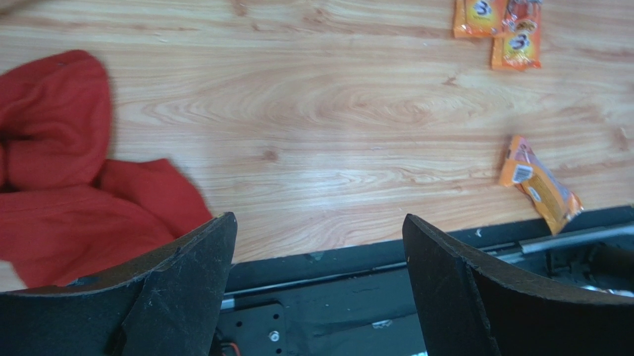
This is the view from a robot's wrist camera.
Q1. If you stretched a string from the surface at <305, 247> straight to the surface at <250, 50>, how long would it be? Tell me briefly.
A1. About 9.1 inches.

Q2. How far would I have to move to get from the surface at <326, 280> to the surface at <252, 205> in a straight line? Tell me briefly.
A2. About 5.0 inches apart.

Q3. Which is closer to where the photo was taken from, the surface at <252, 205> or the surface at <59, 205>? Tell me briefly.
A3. the surface at <59, 205>

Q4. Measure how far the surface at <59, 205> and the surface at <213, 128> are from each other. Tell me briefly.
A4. Around 5.9 inches.

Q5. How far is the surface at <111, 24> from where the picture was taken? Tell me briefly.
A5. That's 12.2 inches.

